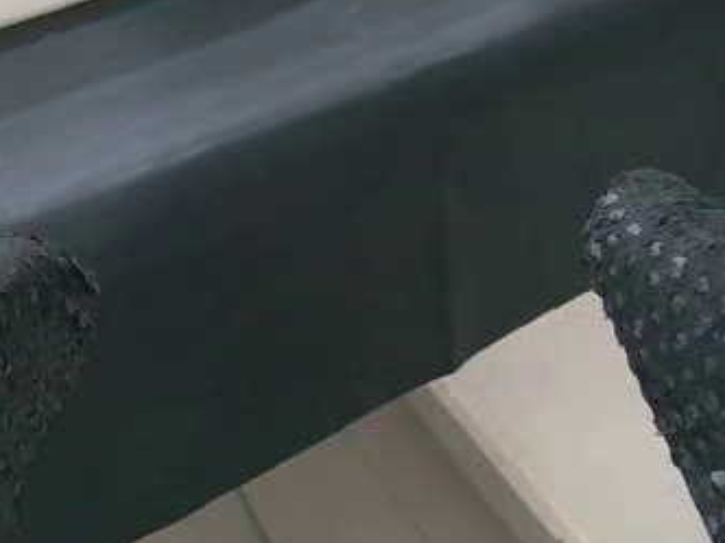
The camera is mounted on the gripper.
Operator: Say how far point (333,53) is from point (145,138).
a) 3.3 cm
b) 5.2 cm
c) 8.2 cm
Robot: b)
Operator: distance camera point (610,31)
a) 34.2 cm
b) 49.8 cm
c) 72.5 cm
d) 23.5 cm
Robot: d)
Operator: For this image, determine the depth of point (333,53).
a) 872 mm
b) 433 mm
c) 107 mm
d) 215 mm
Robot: d)
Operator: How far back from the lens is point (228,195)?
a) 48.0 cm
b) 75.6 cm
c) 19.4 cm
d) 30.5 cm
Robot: c)
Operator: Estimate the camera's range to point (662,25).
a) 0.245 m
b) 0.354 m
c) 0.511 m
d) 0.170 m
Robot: a)
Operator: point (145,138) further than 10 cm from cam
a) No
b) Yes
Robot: b)
